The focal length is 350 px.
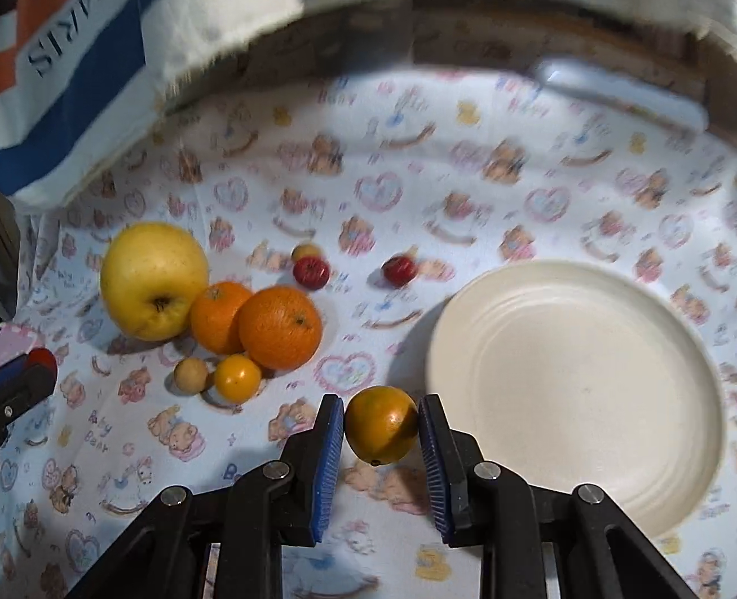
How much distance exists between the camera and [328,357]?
212mm

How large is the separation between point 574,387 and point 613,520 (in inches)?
5.50

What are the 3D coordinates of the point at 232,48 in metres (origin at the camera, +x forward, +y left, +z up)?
(0.123, 0.065, 0.119)

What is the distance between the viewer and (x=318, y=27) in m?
0.194

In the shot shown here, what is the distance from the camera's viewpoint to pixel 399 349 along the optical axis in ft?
0.695

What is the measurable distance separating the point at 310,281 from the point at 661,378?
0.838 feet

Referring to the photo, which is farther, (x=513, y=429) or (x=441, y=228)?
(x=441, y=228)

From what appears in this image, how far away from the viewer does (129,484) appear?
5.84 inches

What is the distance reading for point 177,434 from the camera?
0.175 meters

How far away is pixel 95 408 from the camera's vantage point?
0.189 metres

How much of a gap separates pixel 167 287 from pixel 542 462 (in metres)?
0.239

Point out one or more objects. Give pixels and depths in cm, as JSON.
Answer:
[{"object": "tablecloth", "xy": [494, 183], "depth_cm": 23.4}, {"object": "small orange fruit", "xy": [381, 424], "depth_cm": 11.2}, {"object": "cream plate", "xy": [578, 386], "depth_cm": 16.9}, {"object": "big yellow apple", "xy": [154, 280], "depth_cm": 18.8}]

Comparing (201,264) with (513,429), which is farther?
(201,264)

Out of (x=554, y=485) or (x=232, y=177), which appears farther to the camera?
(x=232, y=177)

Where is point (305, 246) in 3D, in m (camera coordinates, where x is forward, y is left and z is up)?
(0.272, 0.050, 0.043)

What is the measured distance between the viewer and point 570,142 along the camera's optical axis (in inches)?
7.68

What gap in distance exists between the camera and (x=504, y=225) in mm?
255

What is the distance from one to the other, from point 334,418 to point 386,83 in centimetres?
21.1
